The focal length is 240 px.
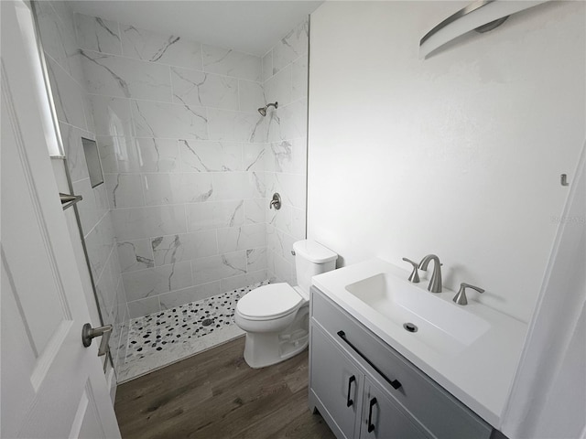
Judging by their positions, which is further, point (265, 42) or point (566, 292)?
point (265, 42)

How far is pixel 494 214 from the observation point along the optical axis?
93 cm

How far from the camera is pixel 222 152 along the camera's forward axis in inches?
89.7

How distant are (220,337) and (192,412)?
0.61 m

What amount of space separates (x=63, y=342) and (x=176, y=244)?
1.79 meters

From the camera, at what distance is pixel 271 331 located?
1.60m

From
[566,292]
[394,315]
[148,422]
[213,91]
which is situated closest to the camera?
[566,292]

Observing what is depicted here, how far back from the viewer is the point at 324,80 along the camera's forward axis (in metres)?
1.62

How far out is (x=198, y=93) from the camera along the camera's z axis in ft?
6.84

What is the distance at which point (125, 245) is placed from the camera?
2.05m

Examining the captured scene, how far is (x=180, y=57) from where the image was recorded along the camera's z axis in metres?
1.98

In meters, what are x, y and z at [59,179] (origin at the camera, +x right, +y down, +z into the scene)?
(-1.02, -0.17, 1.05)

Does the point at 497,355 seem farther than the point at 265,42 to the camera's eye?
No

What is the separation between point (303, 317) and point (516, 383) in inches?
61.0

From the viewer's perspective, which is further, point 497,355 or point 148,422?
point 148,422

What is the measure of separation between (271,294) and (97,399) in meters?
1.13

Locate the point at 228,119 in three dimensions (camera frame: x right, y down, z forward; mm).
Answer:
(-603, -936, 2248)

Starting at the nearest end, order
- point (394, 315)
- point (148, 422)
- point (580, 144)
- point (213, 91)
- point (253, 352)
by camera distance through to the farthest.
point (580, 144) → point (394, 315) → point (148, 422) → point (253, 352) → point (213, 91)

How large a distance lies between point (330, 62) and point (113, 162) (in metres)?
1.78

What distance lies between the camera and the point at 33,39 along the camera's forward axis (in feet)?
3.23

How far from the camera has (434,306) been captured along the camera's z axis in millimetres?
1047

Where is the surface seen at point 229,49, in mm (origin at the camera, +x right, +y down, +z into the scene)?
(-562, -1500, 2127)

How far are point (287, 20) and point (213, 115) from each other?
0.95 metres
